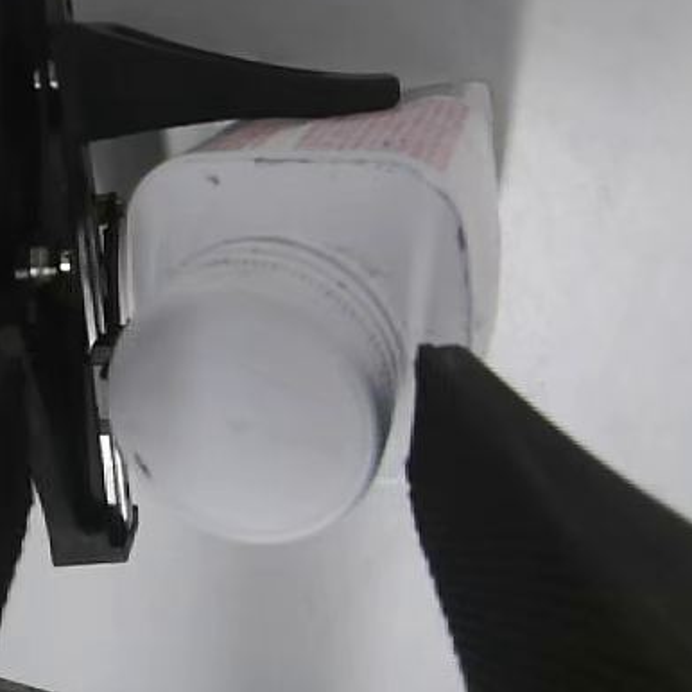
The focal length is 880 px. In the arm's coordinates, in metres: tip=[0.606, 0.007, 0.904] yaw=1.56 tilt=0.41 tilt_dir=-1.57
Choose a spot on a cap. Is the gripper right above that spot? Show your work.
Cap: pixel (253, 418)
Where the gripper would land: (222, 413)
Gap right in the picture ≈ 0.004 m
Gap up in the picture ≈ 0.000 m
Picture right, in the arm's axes = (cos(yaw), sin(yaw)) = (cos(1.56), sin(1.56)) = (0.011, 1.000)
Picture up, in the arm's axes = (-sin(yaw), cos(yaw)) = (-1.000, 0.011)
Move = gap right * picture right + gap up * picture up = 0.004 * (0.011, 1.000) + 0.000 * (-1.000, 0.011) = (0.000, 0.004) m
Goal = tip + move = (0.606, 0.007) + (0.000, 0.004) = (0.606, 0.011) m
Length of the move = sqrt(0.000^2 + 0.004^2) = 0.004 m
Lined up (within 0.02 m)? 0.004 < 0.02, so yes
